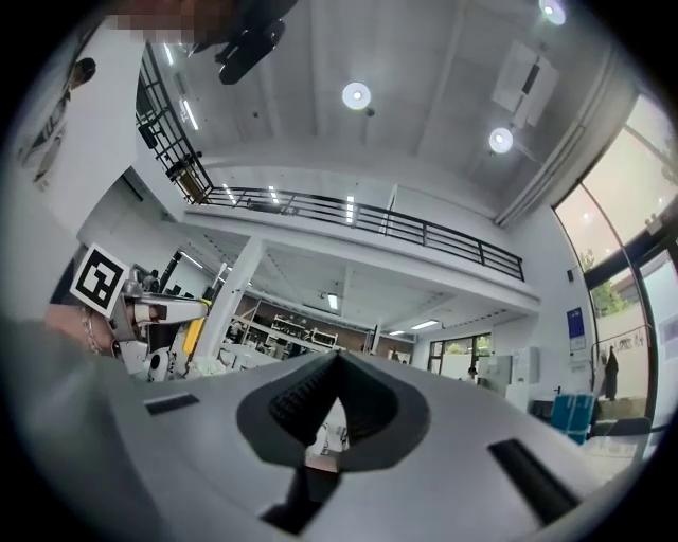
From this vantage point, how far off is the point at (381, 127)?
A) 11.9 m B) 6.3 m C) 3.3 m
C)
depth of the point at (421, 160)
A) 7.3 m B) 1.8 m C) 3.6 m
C)
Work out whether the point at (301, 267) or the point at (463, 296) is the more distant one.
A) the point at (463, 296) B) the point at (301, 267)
B)
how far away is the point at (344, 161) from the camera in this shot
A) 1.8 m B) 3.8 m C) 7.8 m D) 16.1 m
B)
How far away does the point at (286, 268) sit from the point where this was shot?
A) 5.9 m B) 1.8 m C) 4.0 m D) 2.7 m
C)
